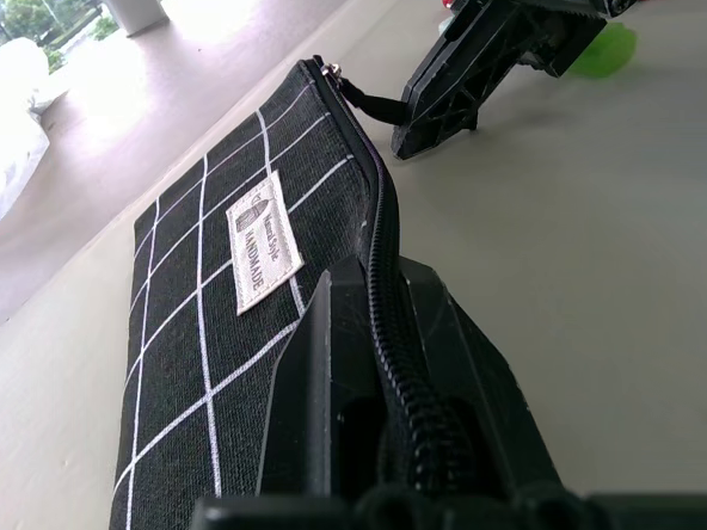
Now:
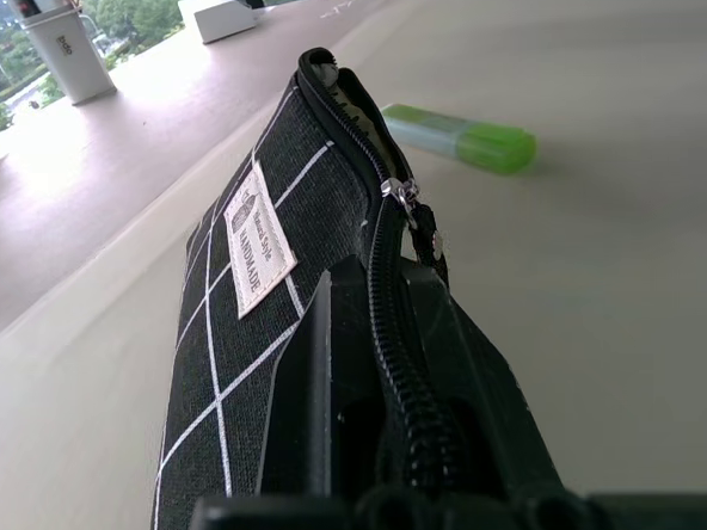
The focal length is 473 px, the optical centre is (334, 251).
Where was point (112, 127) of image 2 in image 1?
[168, 55]
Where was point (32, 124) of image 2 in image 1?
[91, 58]
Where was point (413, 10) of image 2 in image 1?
out of view
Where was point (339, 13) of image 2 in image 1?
out of view
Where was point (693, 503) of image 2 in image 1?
on the gripper
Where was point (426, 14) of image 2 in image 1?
out of view
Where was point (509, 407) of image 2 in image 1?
on the gripper
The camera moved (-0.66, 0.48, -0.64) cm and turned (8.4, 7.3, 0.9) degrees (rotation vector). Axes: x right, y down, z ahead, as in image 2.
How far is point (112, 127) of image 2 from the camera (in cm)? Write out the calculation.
Match in image 1: (168, 55)
Lens distortion: small
Without the rotation = (168, 55) rotated by (-8.4, -7.3, -0.9) degrees = (104, 127)
Disparity in x = 104 - 112 = -8 px, too small to triangulate
Estimated depth ~ 45.0 cm
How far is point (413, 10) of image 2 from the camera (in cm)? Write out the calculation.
Match in image 1: out of view, so can't triangulate
Estimated depth ~ 51.9 cm
